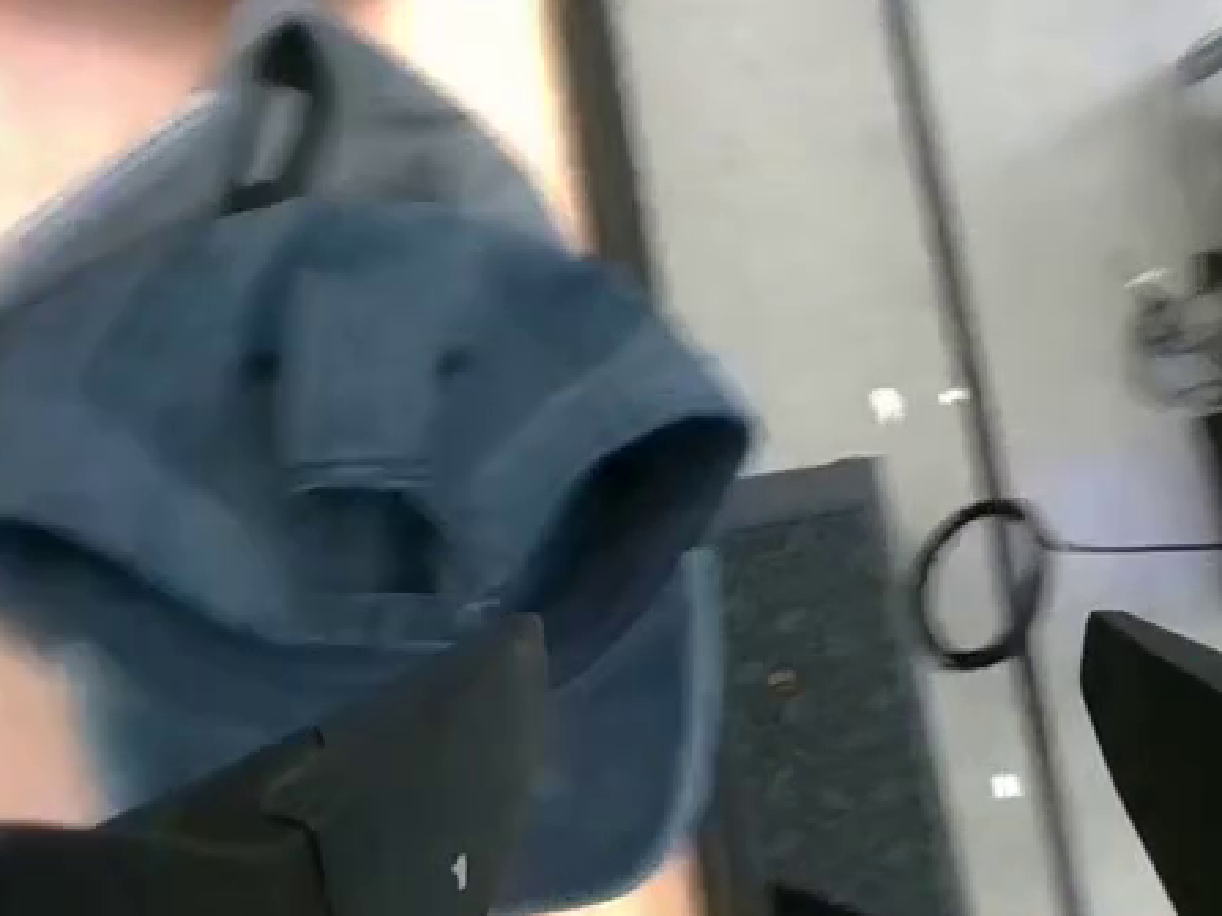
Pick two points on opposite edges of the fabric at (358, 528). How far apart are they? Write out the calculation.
True size ≈ 24.2 cm
Edges: (76, 194), (647, 871)
Size in pixels = √((647 - 76)² + (871 - 194)²) = 886 px
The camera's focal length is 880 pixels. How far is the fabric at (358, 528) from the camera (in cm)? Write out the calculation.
Distance = focal length × true size / size in pixels = 880 × 24.2 / 886 = 24.0 cm
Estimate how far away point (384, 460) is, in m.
0.25
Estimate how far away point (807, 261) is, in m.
1.54
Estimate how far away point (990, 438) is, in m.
1.70
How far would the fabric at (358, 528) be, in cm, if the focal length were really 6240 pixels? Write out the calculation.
Distance = focal length × true size / size in pixels = 6240 × 24.2 / 886 = 170.4 cm
